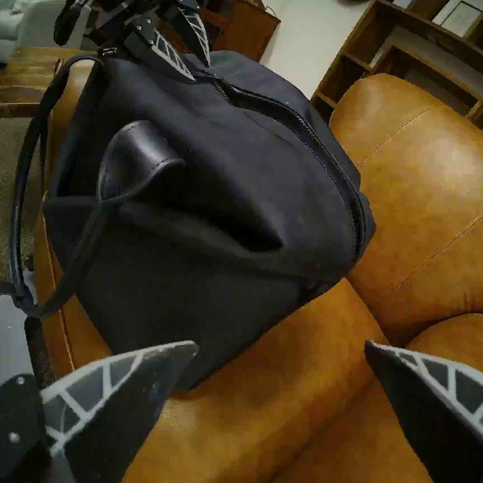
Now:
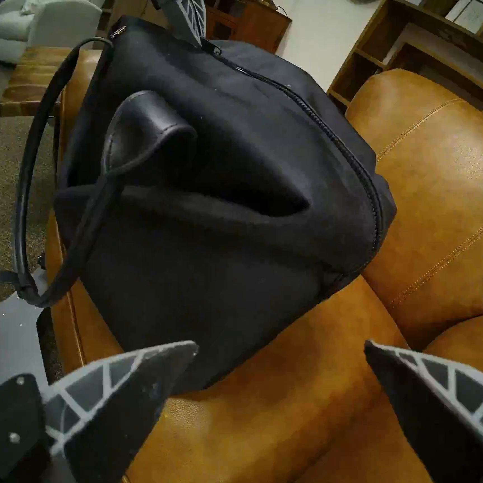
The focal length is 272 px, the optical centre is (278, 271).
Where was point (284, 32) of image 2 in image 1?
[273, 32]
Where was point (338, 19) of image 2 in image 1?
[327, 21]
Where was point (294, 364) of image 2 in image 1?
[278, 364]
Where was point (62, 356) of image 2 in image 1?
[52, 357]
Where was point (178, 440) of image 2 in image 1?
[166, 438]
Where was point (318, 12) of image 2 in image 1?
[307, 13]
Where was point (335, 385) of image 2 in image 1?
[318, 383]
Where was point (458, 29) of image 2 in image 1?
[445, 32]
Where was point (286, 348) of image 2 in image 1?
[271, 349]
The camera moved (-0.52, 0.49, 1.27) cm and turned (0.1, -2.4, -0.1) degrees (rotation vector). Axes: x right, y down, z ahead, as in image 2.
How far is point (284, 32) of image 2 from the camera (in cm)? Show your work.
Same point in image 1: (273, 32)
Lens distortion: too large to triangulate
Depth by eye ~ 211.5 cm
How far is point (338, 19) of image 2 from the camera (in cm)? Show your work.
Same point in image 1: (327, 21)
Lens distortion: too large to triangulate
Depth by eye ~ 174.3 cm
